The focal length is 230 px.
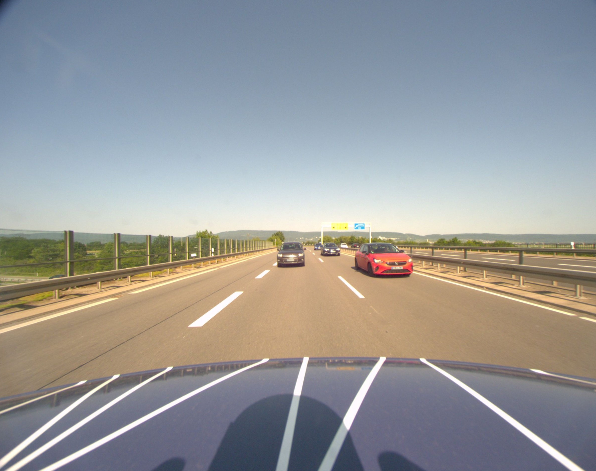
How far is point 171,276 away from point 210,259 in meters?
4.63

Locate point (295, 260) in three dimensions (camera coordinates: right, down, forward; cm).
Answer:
(-14, 157, 1404)

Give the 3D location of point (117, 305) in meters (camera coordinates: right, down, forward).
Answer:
(-5.37, 2.08, 6.90)

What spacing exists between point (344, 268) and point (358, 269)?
235 cm

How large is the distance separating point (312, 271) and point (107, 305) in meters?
8.77

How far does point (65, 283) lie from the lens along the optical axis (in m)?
6.59

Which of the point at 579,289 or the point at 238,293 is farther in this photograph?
the point at 238,293

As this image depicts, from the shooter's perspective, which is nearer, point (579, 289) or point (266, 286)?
point (579, 289)

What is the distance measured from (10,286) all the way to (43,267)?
3.36 ft

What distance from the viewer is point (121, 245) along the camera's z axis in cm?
1029

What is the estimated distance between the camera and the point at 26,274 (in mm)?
7149

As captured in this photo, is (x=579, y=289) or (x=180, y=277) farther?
(x=180, y=277)

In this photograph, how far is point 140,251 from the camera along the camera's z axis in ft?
38.2

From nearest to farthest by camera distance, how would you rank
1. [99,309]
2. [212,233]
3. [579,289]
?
1. [579,289]
2. [99,309]
3. [212,233]

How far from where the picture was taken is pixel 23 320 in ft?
17.8

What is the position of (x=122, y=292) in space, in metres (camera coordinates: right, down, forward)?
(-6.37, 2.07, 8.45)

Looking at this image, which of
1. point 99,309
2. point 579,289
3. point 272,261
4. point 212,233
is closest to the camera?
point 579,289

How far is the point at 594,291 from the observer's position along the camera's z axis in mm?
4262

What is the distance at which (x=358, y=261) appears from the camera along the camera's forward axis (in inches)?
447

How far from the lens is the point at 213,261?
55.7ft

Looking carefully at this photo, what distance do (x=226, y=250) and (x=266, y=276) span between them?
13.7 m

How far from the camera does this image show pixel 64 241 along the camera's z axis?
26.6 ft

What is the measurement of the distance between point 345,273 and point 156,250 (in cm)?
1049
